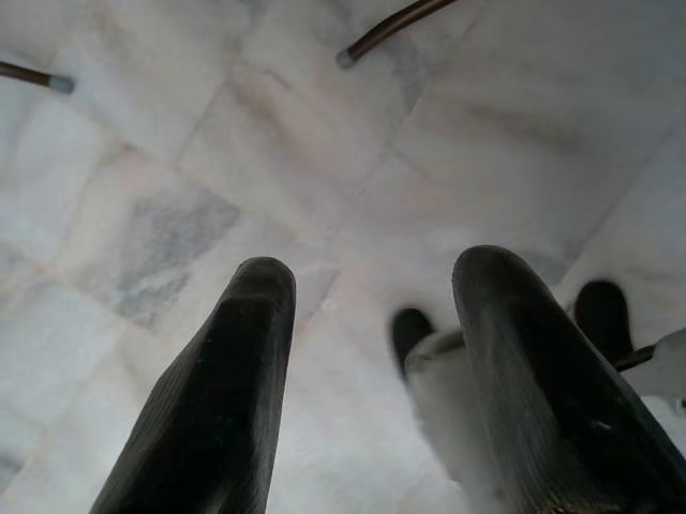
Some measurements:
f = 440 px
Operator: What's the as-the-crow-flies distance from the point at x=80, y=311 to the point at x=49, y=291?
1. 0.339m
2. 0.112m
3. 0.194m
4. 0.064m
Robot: 4
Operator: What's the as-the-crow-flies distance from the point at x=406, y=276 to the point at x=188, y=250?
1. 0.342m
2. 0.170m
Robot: 1
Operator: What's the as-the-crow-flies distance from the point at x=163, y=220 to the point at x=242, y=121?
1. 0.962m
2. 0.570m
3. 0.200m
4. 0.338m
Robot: 3
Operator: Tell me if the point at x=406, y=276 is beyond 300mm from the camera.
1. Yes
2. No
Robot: 1
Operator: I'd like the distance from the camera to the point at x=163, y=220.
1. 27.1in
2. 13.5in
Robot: 1
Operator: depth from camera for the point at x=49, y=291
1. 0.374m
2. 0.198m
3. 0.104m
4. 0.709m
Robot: 4
